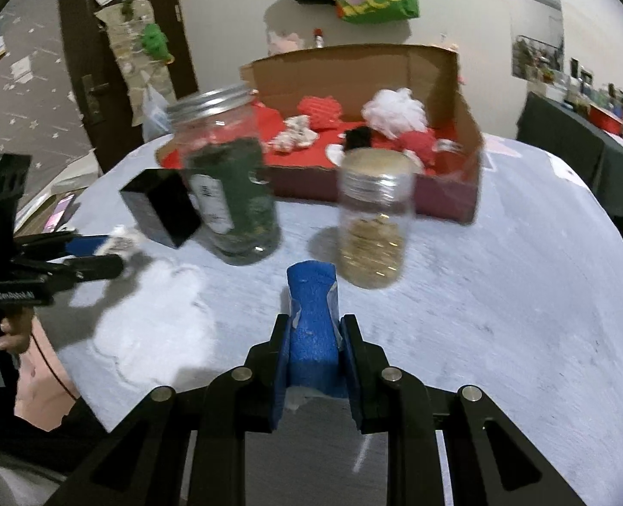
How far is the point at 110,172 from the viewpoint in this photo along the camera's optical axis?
0.496 meters

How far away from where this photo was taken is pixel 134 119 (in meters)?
1.011

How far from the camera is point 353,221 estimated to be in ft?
0.468

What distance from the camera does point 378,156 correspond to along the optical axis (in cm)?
13.4

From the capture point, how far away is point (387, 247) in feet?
0.479

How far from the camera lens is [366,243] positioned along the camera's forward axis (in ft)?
0.481

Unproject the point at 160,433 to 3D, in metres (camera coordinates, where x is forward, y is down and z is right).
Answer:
(0.048, 0.046, -0.039)

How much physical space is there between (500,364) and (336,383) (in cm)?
9.6

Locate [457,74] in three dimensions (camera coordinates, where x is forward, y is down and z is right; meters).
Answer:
(0.272, -0.255, 0.206)

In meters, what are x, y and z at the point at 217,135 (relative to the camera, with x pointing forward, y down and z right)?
(0.136, -0.068, -0.054)

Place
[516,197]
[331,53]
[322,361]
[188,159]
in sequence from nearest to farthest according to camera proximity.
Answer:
[322,361] < [188,159] < [516,197] < [331,53]

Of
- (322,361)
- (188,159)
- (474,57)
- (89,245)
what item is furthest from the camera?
(474,57)

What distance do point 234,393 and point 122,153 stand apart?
1432 millimetres

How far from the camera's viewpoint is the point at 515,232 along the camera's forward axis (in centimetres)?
18.0

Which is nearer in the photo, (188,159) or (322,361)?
(322,361)

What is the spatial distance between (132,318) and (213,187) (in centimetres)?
12.6

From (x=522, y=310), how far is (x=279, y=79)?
0.489 meters

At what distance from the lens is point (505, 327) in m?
0.125

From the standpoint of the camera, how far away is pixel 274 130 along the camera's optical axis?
17.06 inches

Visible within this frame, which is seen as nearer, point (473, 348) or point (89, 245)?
point (473, 348)

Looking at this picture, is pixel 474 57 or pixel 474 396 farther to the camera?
pixel 474 57

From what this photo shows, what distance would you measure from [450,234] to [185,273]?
0.217 metres

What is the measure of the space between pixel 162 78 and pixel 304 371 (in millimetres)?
1620
